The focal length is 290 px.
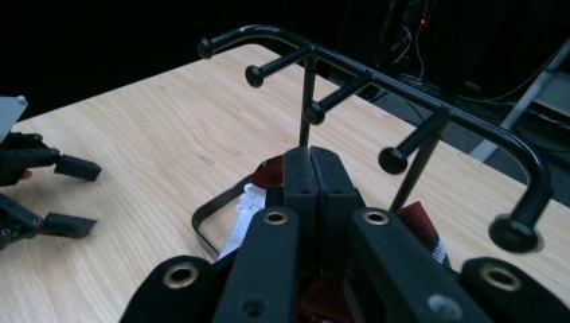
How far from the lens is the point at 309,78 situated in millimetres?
200

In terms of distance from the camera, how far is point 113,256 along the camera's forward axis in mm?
278

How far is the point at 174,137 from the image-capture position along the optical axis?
399 mm

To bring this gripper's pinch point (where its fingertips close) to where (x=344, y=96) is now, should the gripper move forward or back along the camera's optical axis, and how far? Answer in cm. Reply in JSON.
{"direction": "forward", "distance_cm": 3.8}

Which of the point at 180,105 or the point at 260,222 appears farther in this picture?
the point at 180,105

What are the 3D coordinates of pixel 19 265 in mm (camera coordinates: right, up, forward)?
(-243, -96, 267)

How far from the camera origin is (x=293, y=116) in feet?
1.47

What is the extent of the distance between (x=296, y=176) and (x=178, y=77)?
48.5 cm

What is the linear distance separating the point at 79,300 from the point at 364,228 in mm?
284

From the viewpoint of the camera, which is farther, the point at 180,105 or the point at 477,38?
the point at 477,38

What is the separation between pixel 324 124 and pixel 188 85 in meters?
0.24

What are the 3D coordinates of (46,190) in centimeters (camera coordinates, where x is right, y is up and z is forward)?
(-26.9, -3.3, 32.7)

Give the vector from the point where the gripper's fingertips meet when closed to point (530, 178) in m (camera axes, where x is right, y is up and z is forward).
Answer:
(0.088, 0.000, 0.002)

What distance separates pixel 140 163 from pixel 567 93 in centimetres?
161.4

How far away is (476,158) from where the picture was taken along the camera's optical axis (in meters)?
1.35

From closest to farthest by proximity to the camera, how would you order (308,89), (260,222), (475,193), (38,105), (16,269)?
(260,222) < (308,89) < (16,269) < (475,193) < (38,105)

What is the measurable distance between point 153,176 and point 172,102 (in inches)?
6.09

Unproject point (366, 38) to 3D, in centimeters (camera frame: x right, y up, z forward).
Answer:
(40.7, 61.1, 144.8)

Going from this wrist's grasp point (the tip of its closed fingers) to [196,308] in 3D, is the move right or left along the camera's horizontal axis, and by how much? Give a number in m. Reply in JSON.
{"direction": "left", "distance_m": 0.024}

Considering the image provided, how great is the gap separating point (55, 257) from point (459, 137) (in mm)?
1658

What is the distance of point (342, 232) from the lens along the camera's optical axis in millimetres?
81

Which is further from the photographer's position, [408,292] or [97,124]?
[97,124]

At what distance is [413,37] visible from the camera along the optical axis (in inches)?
67.14

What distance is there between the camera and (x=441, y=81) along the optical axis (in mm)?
1539

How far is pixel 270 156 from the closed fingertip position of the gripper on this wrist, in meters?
0.27

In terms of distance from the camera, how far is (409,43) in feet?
5.61

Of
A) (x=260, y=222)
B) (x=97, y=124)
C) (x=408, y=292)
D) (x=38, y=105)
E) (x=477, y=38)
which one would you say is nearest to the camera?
(x=408, y=292)
